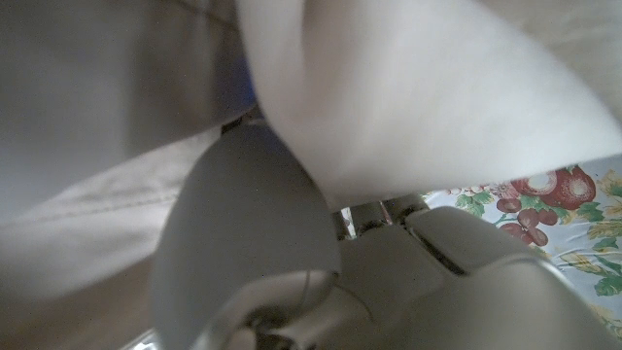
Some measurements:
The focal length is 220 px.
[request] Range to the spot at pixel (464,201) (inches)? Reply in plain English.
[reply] Measured from the camera, the spot at pixel (464,201) is 16.4in away.
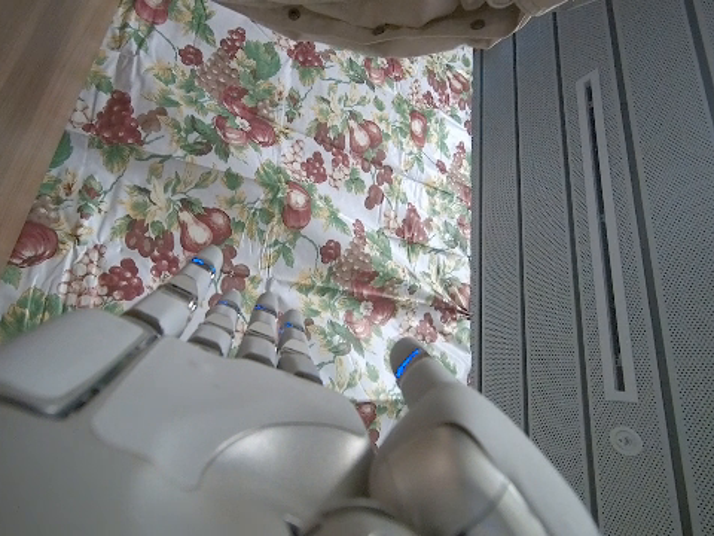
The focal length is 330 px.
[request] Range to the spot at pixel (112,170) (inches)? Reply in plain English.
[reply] Measured from the camera, the spot at pixel (112,170) is 18.7in away.
